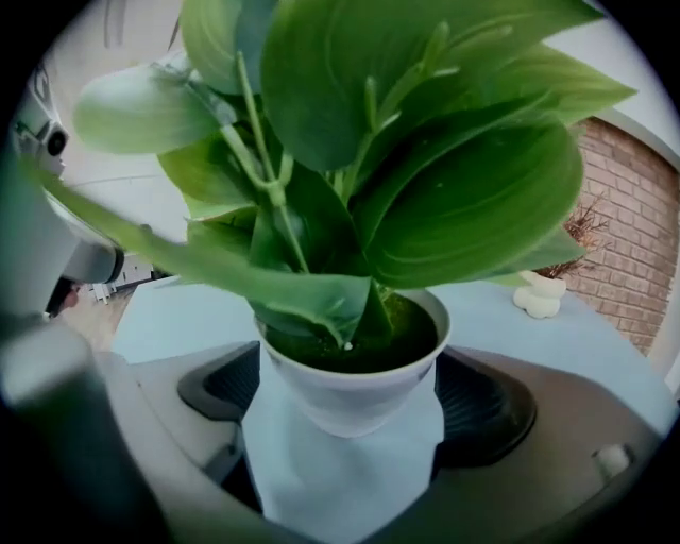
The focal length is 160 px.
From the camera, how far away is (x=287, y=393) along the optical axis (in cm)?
10.9

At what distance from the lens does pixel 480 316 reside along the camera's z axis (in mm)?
200

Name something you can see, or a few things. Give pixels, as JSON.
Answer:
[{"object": "white pot", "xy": [351, 387]}]

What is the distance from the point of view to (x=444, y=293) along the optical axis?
286 millimetres

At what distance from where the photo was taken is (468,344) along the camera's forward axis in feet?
0.490

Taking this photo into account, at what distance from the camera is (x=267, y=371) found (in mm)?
130

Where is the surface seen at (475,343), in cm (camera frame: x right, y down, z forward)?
(16.0, 8.9, 14.9)

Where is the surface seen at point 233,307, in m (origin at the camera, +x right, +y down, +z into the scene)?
(-0.190, 0.067, 0.245)

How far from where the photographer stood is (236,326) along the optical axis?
7.68 inches

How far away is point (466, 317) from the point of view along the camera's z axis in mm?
203

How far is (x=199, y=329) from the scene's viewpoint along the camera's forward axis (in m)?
0.178
